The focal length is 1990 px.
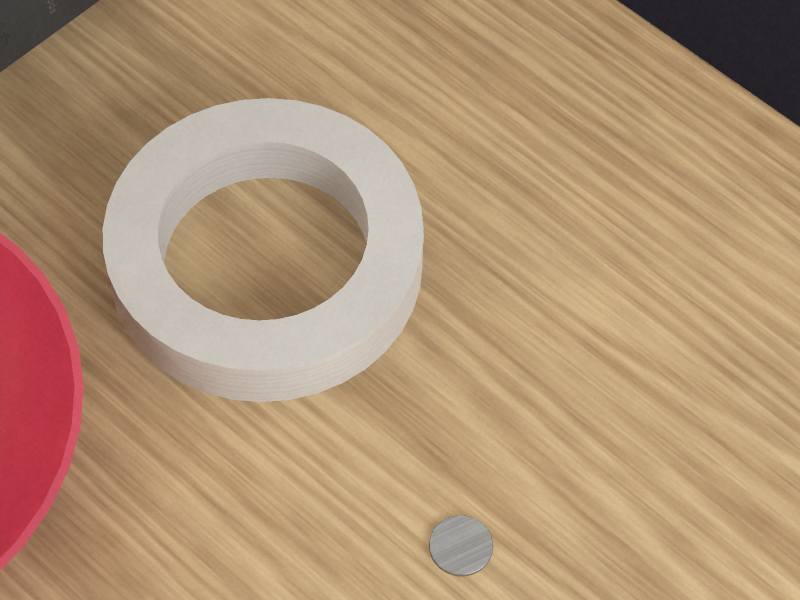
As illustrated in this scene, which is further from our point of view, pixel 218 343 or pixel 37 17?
pixel 37 17

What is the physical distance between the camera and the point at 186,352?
69.3 centimetres

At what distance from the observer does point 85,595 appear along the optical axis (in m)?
0.673

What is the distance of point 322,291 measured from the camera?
0.734 meters

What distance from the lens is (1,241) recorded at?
0.693 meters

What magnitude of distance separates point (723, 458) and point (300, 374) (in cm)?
15.1

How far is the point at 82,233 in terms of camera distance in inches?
29.36

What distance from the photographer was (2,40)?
0.770 metres

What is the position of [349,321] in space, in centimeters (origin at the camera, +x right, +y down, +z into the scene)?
(-1.8, 0.8, 70.0)

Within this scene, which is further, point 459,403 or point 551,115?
point 551,115

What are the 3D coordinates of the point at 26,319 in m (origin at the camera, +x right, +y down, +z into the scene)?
(-0.130, 0.007, 0.694)

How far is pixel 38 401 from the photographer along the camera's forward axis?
686 mm

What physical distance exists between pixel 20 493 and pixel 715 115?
303mm

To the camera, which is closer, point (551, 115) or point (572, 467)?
point (572, 467)

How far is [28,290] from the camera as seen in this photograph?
2.267ft

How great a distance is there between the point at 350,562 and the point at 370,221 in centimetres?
12.5

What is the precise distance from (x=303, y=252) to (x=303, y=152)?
3.7cm
